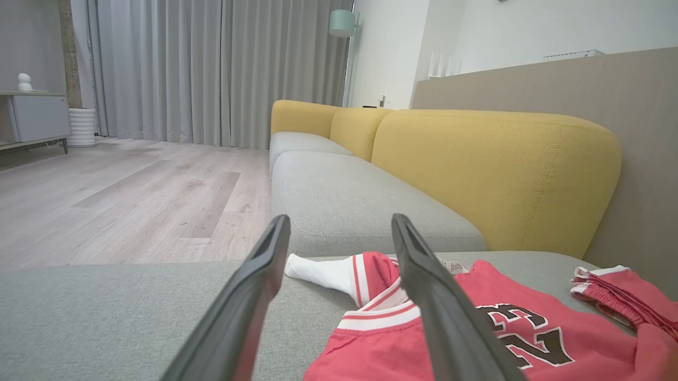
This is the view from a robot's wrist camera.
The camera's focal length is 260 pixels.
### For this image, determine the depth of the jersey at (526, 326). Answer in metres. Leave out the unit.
0.3

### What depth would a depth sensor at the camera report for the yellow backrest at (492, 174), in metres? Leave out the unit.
0.8

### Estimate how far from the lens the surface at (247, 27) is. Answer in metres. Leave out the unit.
3.0

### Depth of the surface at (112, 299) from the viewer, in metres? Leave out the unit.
0.3

